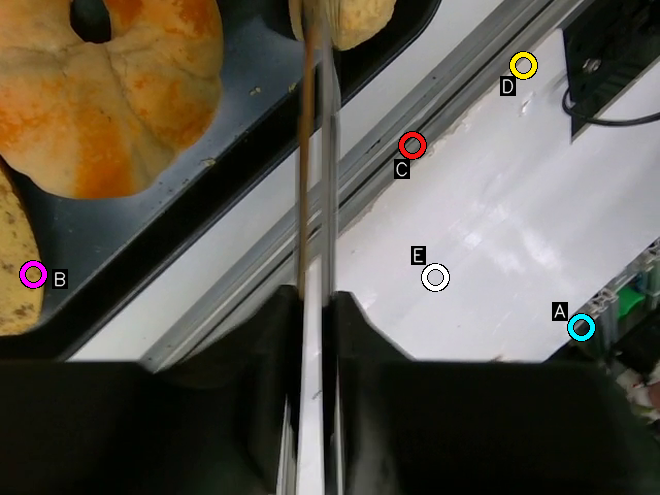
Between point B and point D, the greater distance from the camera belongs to point D.
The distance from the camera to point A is 70.8 cm.
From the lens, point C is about 29.5 cm away.
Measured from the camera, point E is 39.6 cm away.
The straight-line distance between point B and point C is 24.4 cm.
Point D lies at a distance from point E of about 19.5 cm.
